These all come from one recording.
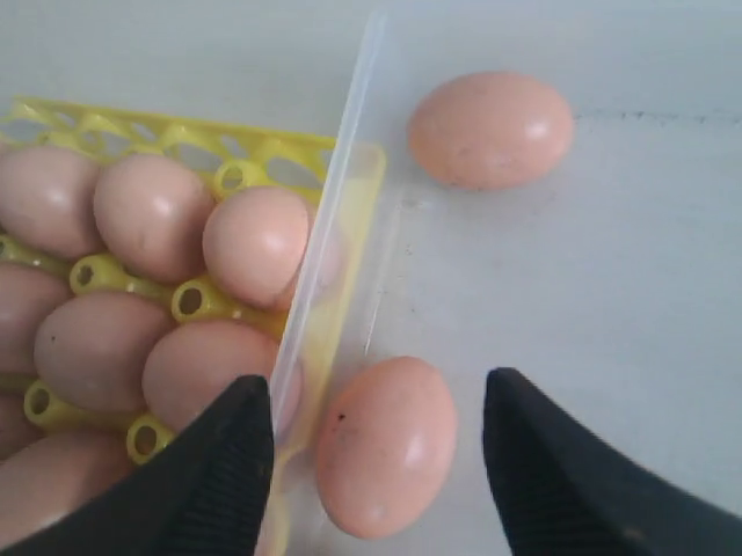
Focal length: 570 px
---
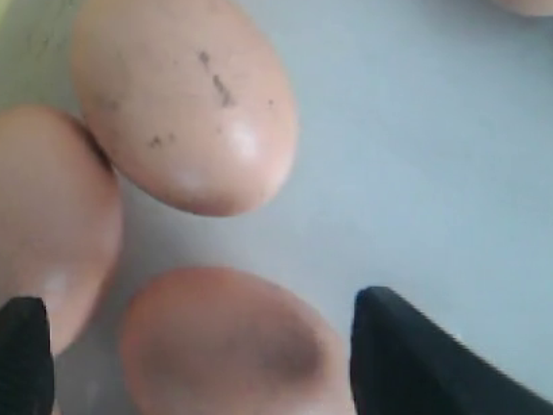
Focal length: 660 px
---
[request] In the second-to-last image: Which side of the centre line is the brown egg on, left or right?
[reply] left
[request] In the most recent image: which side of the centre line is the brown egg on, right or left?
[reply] left
